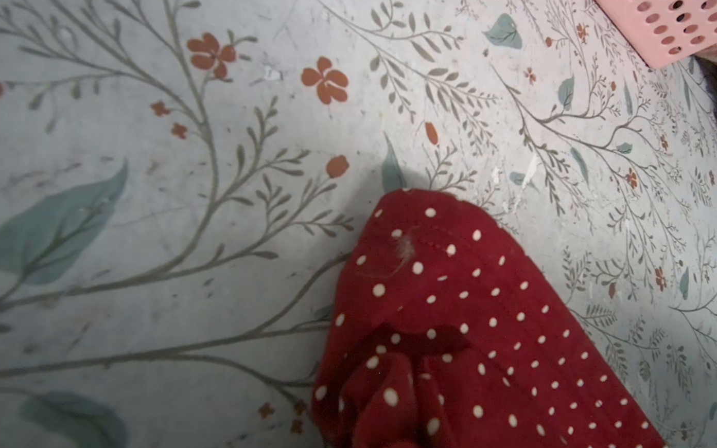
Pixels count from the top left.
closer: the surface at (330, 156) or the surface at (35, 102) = surface at (35, 102)
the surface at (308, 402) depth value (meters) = 0.103
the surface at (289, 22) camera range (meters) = 0.126
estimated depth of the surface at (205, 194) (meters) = 0.103
